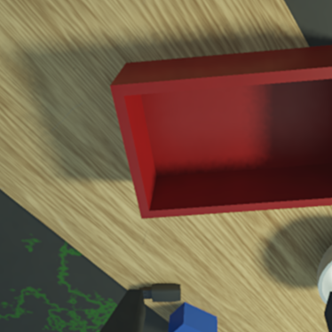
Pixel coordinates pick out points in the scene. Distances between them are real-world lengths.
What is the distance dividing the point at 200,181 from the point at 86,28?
4.88 inches

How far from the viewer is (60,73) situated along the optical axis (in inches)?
9.36

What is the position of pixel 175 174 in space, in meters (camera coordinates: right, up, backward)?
(0.007, -0.006, -0.266)

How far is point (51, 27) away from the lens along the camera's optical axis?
223mm

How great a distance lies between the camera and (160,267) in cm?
32.5

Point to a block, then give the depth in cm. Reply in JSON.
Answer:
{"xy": [193, 326], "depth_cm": 33.0}

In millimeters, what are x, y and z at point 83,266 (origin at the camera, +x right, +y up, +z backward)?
(-75, -93, -336)

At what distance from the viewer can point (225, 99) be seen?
0.760ft

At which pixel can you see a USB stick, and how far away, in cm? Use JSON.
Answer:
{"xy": [162, 292], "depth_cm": 32.7}

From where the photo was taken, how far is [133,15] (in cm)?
21.4

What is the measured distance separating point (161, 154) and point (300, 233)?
138mm

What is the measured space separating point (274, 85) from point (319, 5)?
0.053m

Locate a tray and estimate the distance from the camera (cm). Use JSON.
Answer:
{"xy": [249, 128], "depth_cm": 24.1}

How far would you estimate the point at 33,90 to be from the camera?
0.246 m

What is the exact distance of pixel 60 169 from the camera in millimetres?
277

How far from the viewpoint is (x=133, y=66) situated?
0.715 ft
